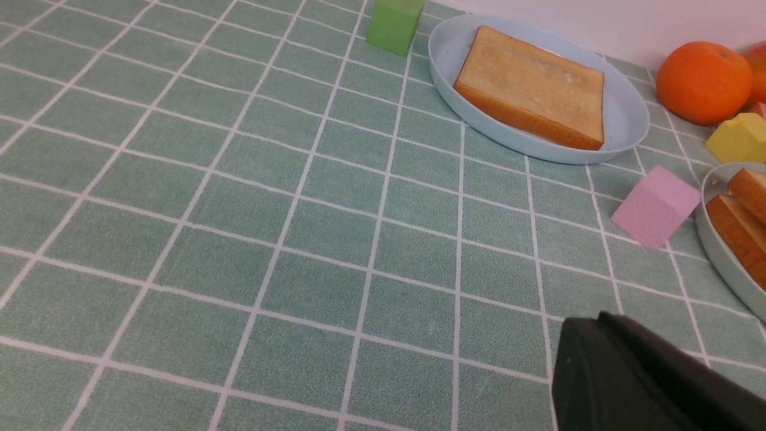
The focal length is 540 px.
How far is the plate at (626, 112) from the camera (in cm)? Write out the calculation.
Real size ~ 17.9 cm
Edges: (429, 39), (637, 143)
Size in pixels = sqrt((637 - 429)**2 + (143 - 39)**2) = 233 px
Distance from the camera = focal length * real size / size in pixels = 540 * 17.9 / 233 = 41.5 cm
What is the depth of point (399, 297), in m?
0.27
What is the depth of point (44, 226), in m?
0.24
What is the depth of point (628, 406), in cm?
8.6
